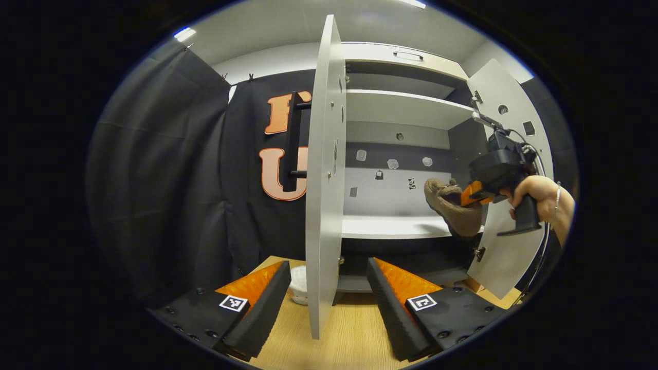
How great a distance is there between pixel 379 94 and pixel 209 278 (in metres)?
1.245

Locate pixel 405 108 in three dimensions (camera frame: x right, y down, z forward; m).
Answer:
(0.270, -0.317, 0.472)

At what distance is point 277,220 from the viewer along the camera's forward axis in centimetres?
86.3

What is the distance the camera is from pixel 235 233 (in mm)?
841

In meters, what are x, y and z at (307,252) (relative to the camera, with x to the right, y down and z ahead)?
(-0.022, 0.075, 0.156)

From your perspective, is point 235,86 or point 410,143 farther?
point 235,86

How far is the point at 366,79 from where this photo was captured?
20.76 inches

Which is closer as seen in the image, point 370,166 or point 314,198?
point 314,198

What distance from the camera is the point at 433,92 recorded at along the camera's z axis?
0.511 meters

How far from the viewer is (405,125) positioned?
626mm

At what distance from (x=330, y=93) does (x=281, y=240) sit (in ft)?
2.918

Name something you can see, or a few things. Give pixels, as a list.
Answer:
- floor (349, 334)

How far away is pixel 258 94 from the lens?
2.954 feet

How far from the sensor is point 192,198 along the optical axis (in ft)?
2.072

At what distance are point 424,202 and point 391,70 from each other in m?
0.632

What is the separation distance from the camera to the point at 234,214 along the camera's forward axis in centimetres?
85.4

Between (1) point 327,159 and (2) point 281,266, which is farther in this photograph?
(1) point 327,159

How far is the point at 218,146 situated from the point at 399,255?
117.2 centimetres
